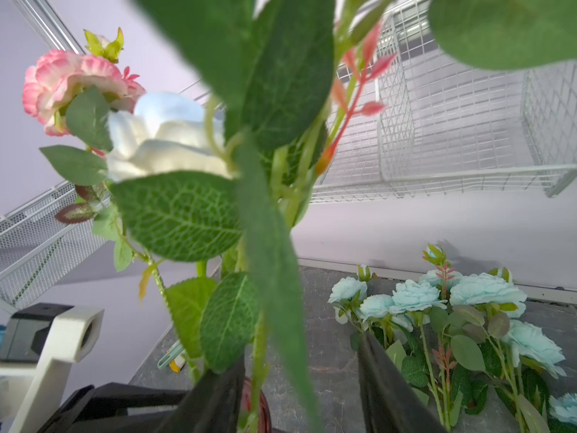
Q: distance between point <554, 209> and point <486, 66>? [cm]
Approximately 32.4 centimetres
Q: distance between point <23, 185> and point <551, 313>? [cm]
Approximately 91.9 centimetres
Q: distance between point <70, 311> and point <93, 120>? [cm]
Approximately 13.4 centimetres
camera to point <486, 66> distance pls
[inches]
Approximately 2.6 inches
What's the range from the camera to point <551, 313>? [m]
Approximately 0.314 metres
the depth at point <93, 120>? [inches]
Approximately 7.5 inches
